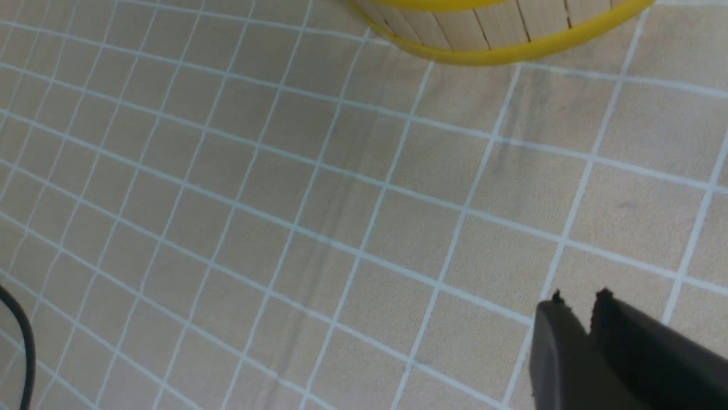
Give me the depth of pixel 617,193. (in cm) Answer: Approx. 24.1 cm
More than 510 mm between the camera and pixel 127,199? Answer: No
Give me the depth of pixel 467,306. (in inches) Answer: Approx. 10.3 in
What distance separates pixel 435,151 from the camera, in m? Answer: Approx. 0.287 m
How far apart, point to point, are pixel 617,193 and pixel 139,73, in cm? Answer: Approx. 36.7 cm
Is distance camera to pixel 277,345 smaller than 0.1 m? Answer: No
